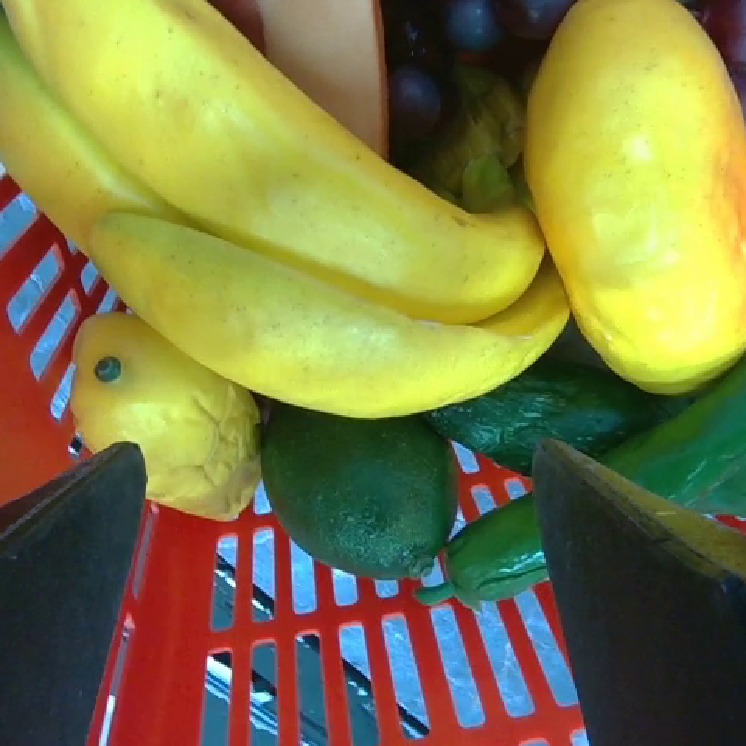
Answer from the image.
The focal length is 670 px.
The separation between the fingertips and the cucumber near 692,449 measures 103 mm.
